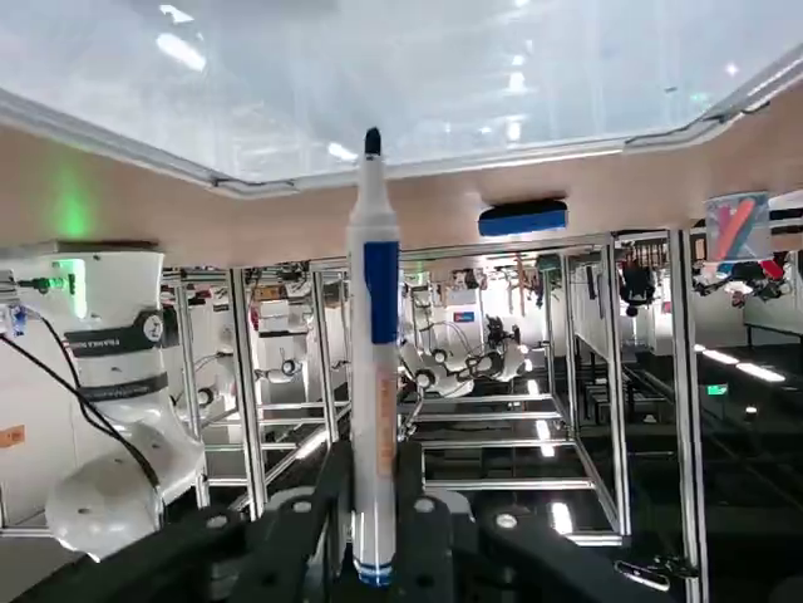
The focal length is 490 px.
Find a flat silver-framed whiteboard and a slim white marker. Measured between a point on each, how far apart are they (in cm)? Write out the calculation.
Flat silver-framed whiteboard: at (414, 74), depth ≈ 17.8 cm
Slim white marker: at (375, 377), depth ≈ 13.3 cm
Offset across the image ≈ 10.5 cm
Depth offset = 17.8 - 13.3 = 4.5 cm
Total distance = √(offset across the image² + depth offset²) = √(10.5² + 4.5²) = 11.4 cm
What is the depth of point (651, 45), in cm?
16.9
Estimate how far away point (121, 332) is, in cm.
66.3
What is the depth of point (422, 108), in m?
0.214
